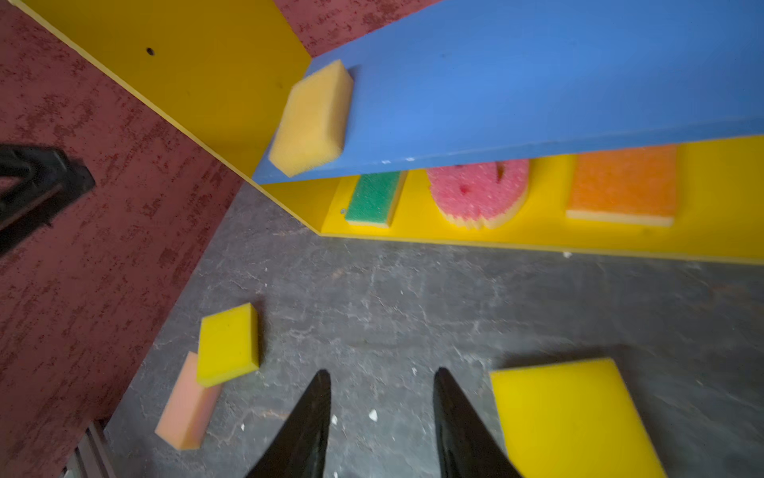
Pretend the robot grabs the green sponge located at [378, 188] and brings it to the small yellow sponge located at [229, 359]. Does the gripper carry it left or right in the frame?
left
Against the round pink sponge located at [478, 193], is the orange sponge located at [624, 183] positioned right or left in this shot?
right
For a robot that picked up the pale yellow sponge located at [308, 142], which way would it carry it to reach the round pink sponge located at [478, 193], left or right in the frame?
right
